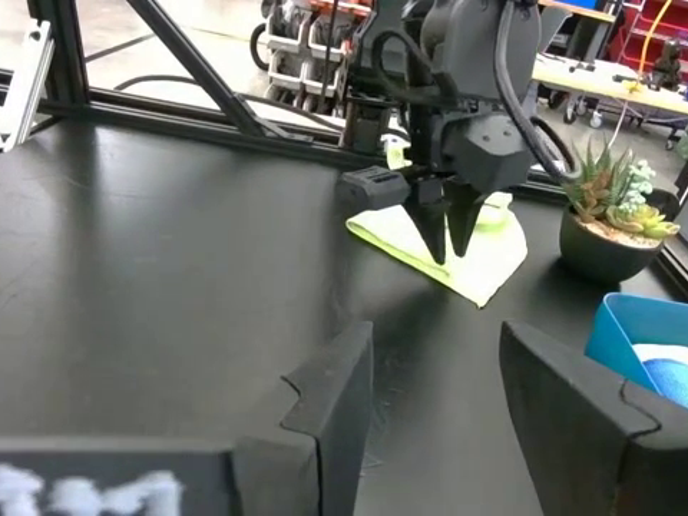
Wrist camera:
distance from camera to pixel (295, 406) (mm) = 67
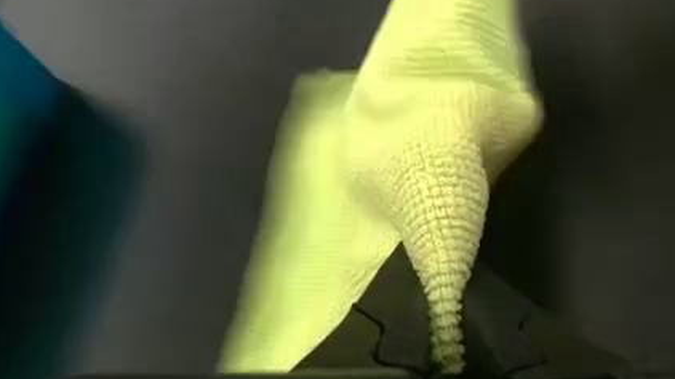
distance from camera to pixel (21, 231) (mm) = 299
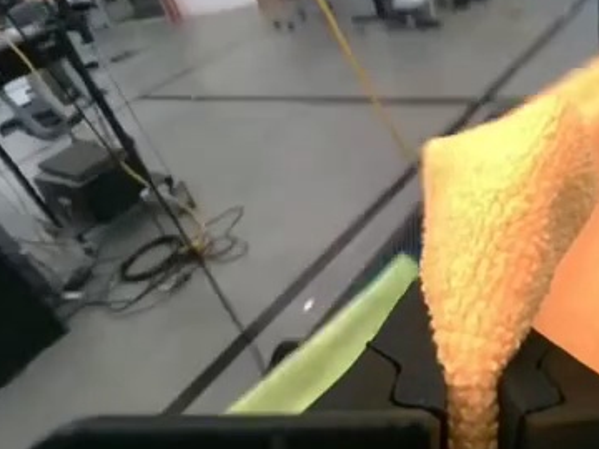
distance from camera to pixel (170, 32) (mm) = 6205
